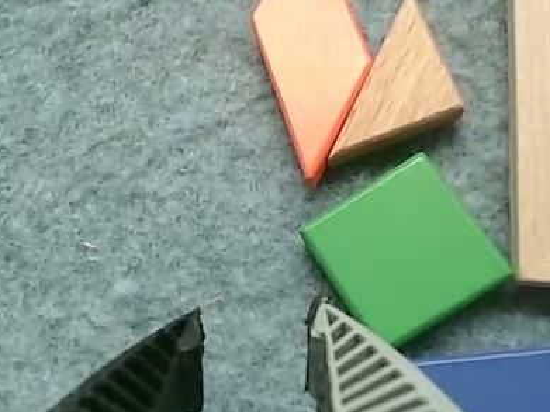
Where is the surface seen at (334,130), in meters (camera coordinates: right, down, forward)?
(0.014, -0.019, 0.158)

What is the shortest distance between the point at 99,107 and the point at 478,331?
11.8 cm

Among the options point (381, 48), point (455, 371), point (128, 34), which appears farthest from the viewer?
point (128, 34)

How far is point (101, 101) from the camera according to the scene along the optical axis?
0.598 ft

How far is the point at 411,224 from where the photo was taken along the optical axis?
5.87 inches

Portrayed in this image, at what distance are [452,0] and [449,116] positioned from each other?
3.6 cm

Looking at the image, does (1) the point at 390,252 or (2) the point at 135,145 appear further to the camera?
(2) the point at 135,145

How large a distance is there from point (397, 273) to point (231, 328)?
43 mm

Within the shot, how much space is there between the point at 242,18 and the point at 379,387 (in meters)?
0.120

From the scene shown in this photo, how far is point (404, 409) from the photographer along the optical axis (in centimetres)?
9.1

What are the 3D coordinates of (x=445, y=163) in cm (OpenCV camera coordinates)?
(4.2, -1.0, 16.1)

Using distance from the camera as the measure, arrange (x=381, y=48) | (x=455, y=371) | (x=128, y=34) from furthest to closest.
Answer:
1. (x=128, y=34)
2. (x=381, y=48)
3. (x=455, y=371)

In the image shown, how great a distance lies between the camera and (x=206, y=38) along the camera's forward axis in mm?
182

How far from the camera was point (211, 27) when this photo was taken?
0.183 m

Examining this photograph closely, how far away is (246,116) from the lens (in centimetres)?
17.3

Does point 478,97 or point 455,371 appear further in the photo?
point 478,97

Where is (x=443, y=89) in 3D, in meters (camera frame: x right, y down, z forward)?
(0.040, -0.028, 0.156)

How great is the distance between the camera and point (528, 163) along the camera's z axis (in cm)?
15.2

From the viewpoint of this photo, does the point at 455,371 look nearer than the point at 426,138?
Yes

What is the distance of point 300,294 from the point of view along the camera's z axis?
158mm

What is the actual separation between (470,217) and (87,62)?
0.380 feet

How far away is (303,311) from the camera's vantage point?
156 millimetres

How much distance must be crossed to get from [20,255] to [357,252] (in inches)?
3.70
